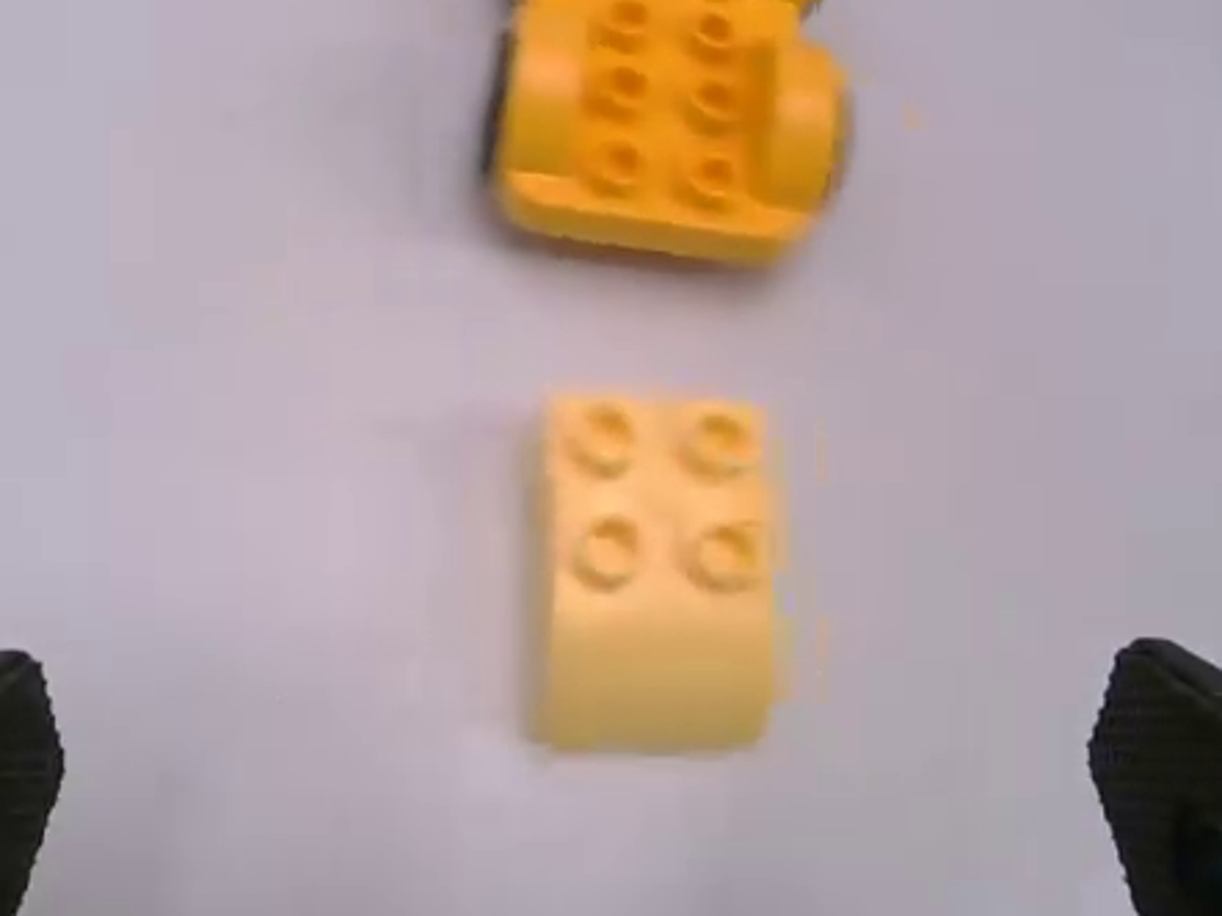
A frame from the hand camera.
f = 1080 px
Question: Let's figure out how wide the pale yellow studded block is.
Answer: 1.3 inches

Question: Need the pale yellow studded block's length.
Answer: 1.9 inches

